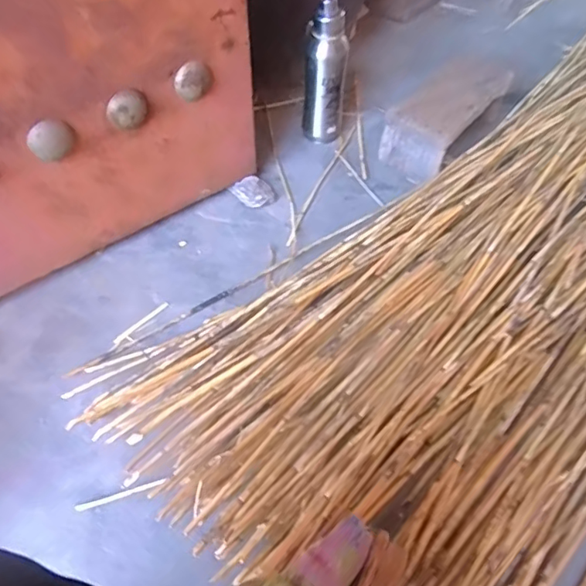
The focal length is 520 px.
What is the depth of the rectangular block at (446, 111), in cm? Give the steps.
Edges: (484, 59), (391, 166)
Actual size ≈ 30.2 cm
Apparent size = √((484 - 391)² + (166 - 59)²) = 142 px
Depth = focal length · actual size / apparent size = 520 · 30.2 / 142 = 110.6 cm
